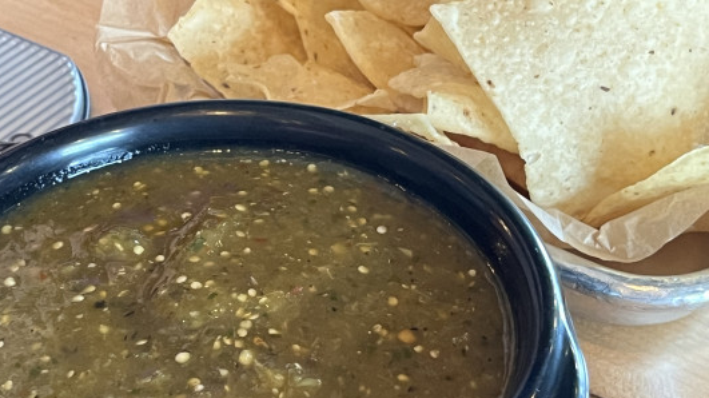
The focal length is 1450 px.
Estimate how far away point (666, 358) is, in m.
0.405
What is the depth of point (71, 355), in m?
0.344
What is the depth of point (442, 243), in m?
0.371
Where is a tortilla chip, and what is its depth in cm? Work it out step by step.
Pixel: (293, 83)
Edge pixels: (227, 75), (369, 91)
Span in the image = √((369 − 227)² + (91 − 75)²) = 143 px
Physical span ≈ 4.5 cm
Depth = focal length × physical span ÷ span in the image = 1450 × 4.5 ÷ 143 = 45.6 cm
